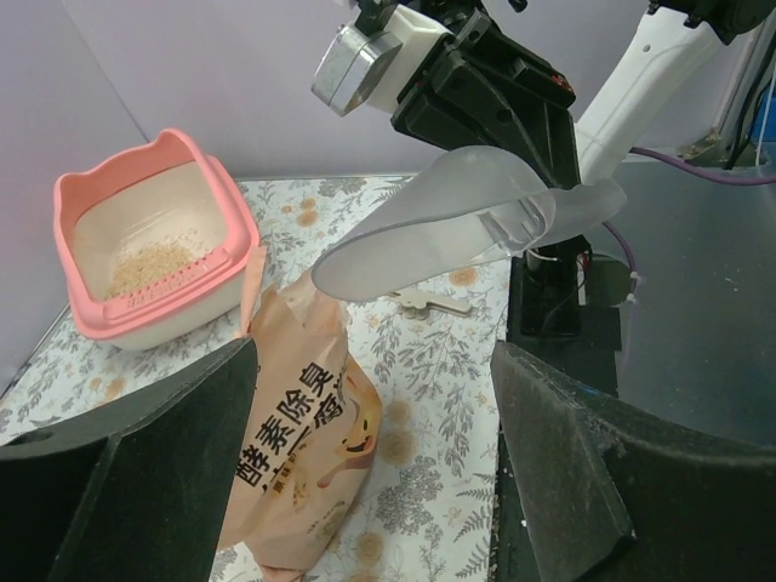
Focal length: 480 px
Q: Determine whether the gripper lies to the right or left of the flowery cloth at pixel 416,526 in image coordinates.
A: left
Q: In this photo, which way must the flowery cloth at pixel 416,526 travel vertically to reach the bag at pixel 313,423: up or down?
A: up
Q: Looking at this shot, are the fingertips on the left side of the bag at pixel 313,423? (yes/no)
A: no
